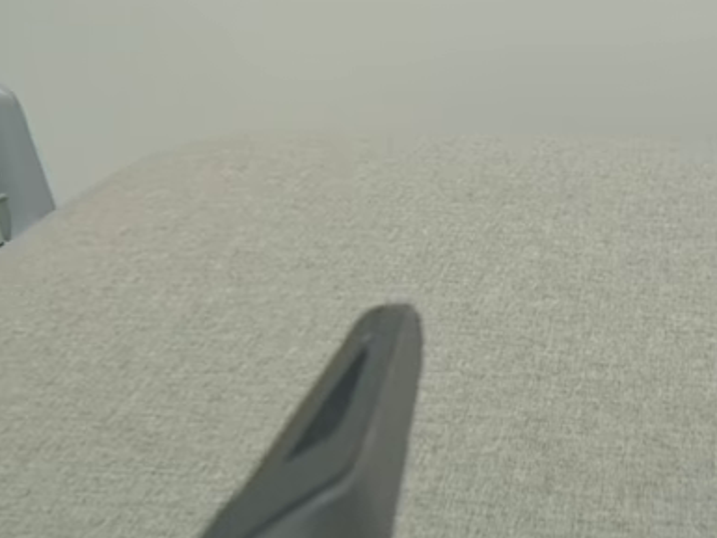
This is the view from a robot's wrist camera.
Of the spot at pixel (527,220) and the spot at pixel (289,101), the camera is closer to the spot at pixel (527,220).
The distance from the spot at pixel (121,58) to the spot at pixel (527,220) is 657 mm.
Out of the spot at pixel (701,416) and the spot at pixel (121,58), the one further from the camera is the spot at pixel (121,58).
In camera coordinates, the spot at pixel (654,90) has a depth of 731 mm.
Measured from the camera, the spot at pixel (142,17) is 906 mm away.
